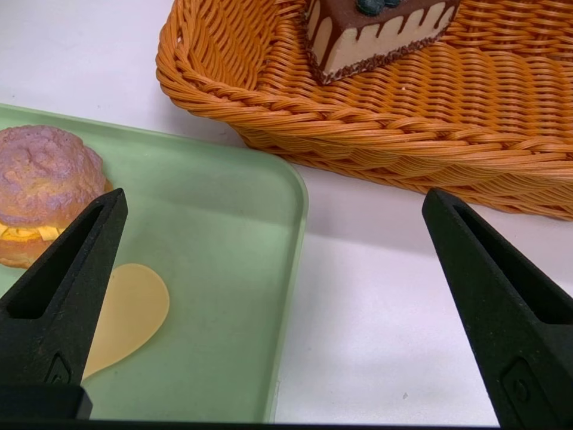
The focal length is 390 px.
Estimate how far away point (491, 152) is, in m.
0.153
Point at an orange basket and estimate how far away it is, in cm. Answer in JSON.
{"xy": [464, 96], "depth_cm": 26.1}
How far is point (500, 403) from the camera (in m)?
0.079
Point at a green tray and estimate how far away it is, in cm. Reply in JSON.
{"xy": [216, 196], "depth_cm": 24.8}
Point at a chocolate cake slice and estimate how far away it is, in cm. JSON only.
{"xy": [363, 31], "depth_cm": 23.0}
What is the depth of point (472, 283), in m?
0.091
